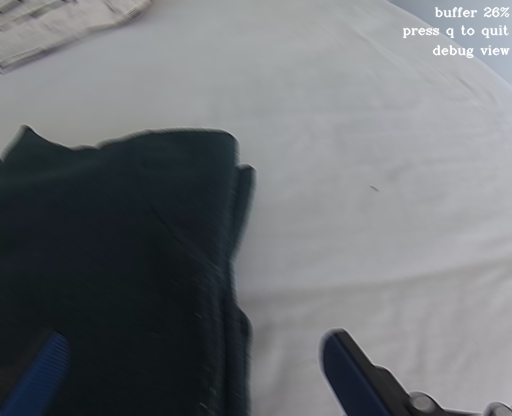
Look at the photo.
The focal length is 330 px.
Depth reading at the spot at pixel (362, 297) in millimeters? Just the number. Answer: 240
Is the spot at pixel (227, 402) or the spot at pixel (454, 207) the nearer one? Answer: spot at pixel (227, 402)
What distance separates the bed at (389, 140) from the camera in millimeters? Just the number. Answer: 374
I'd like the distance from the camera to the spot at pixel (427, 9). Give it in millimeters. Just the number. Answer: 1632
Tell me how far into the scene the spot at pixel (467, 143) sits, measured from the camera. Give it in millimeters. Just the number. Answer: 381
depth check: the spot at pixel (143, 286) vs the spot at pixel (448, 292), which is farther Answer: spot at pixel (448, 292)
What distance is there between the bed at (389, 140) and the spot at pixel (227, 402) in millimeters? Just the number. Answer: 333
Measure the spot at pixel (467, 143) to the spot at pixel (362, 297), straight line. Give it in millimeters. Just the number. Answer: 296
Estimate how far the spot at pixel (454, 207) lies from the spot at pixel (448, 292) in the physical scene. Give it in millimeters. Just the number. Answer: 105
